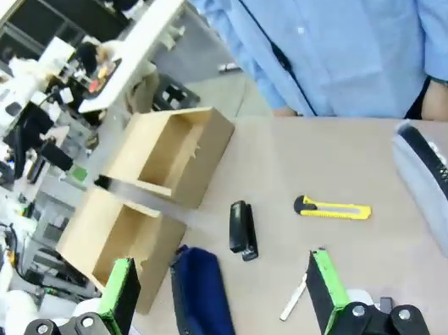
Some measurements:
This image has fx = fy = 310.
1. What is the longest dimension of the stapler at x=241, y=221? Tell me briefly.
Best guess, 4.6 inches.
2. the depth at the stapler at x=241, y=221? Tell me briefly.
Depth: 22.8 inches.
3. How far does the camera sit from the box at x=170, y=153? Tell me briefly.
Close to 35.0 inches.
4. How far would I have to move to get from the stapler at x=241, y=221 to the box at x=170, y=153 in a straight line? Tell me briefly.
Best guess: 15.2 inches.
